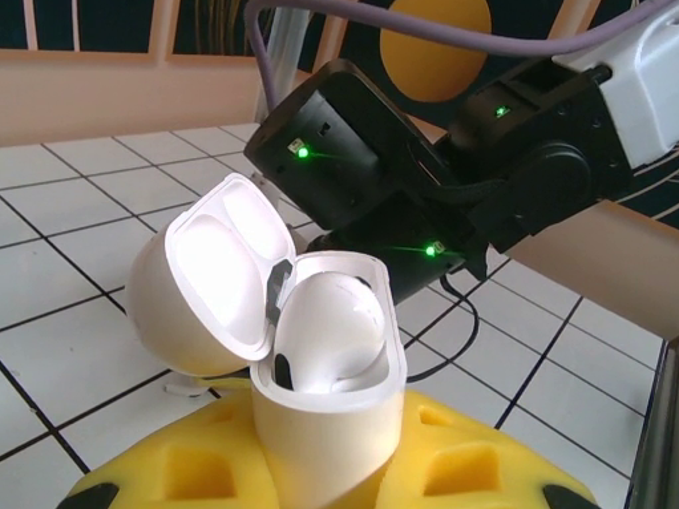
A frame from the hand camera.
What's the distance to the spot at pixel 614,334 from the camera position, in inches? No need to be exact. 25 in
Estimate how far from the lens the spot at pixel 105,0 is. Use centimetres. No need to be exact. 62 cm
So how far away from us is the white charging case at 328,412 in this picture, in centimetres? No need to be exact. 6 cm
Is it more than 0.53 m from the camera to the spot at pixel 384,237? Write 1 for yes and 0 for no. 0
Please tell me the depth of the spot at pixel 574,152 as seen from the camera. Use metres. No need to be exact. 0.23 m
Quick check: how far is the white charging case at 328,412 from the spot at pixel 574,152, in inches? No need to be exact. 8 in
